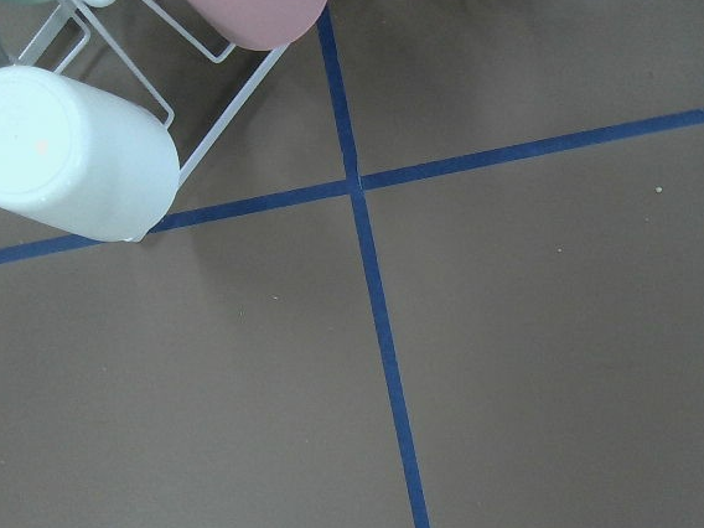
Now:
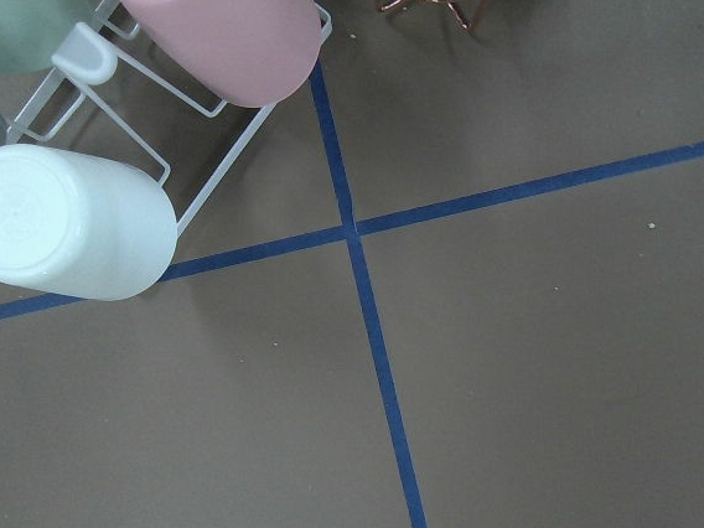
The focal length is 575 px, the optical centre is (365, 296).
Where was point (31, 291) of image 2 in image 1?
[30, 230]
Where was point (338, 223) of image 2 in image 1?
[342, 177]
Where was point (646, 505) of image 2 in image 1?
[640, 469]
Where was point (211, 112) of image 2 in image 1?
[217, 57]
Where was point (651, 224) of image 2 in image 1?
[658, 189]
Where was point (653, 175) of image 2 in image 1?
[663, 138]
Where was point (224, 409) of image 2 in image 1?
[223, 361]
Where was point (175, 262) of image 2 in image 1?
[176, 210]
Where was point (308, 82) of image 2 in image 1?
[316, 28]
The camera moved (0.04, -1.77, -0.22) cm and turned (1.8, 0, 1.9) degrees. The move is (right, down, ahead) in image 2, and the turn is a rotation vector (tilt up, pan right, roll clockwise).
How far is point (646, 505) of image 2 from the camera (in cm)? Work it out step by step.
In image 1: (640, 469)
Lens distortion: small
With the camera's turn undone = (640, 469) rotated by (-1.8, 0, -1.9) degrees = (649, 480)
Parallax in y = 480 - 505 = -25 px
Pixels from centre = 480 - 296 = 184 px
Depth = (focal length * move down - pixels from centre * move ahead) / parallax = (575 * (-1.77) - 184 * (-0.22)) / (-25) = (-1017.75 - (-40.48)) / (-25) = -977.27 / (-25) = 39.1 cm
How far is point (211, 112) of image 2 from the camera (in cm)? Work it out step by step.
In image 1: (217, 57)
Lens distortion: small
With the camera's turn undone = (217, 57) rotated by (-1.8, 0, -1.9) degrees = (211, 83)
Parallax in y = 83 - 112 = -29 px
Pixels from centre = 83 - 296 = -213 px
Depth = (focal length * move down - pixels from centre * move ahead) / parallax = (575 * (-1.77) - (-213) * (-0.22)) / (-29) = (-1017.75 - 46.86) / (-29) = -1064.61 / (-29) = 36.7 cm
